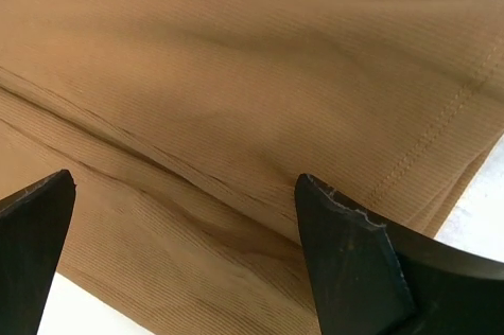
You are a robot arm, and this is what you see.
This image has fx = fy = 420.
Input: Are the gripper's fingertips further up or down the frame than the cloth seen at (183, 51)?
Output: Down.
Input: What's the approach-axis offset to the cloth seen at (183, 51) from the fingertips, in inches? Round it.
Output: 2 inches.
